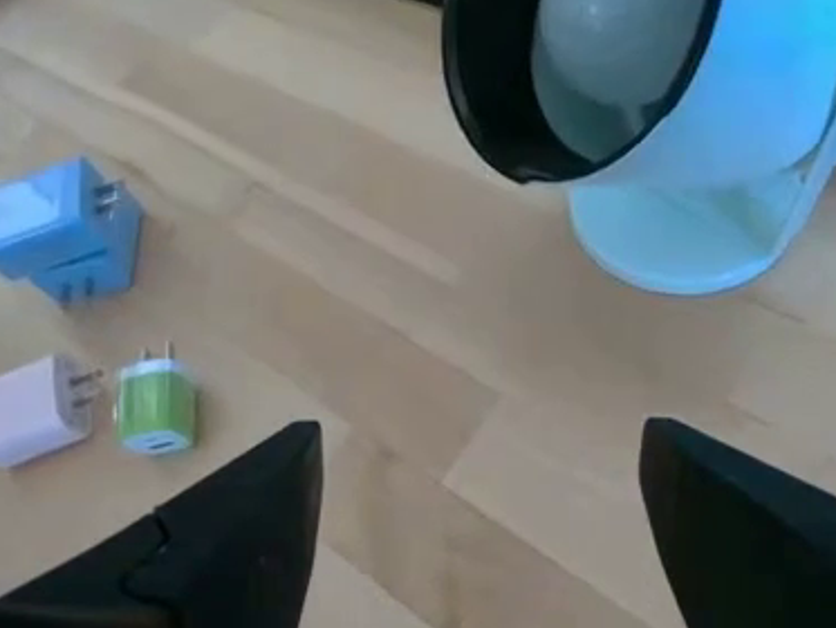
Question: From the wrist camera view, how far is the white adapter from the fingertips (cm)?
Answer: 29.6cm.

